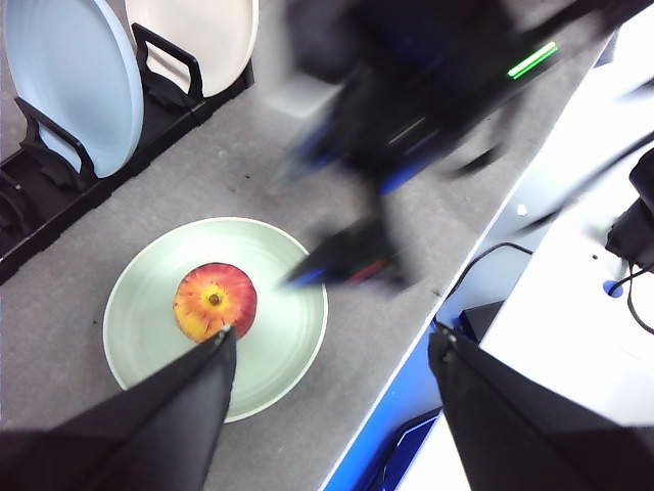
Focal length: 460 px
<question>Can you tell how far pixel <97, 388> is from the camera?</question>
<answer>41.3 centimetres</answer>
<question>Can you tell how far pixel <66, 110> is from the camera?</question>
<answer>49.7 centimetres</answer>
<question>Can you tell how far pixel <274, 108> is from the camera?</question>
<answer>59.2 centimetres</answer>
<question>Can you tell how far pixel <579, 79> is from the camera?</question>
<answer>64.4 centimetres</answer>
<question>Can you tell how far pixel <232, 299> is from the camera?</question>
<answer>40.0 centimetres</answer>
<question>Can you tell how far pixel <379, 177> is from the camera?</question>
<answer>24.9 centimetres</answer>
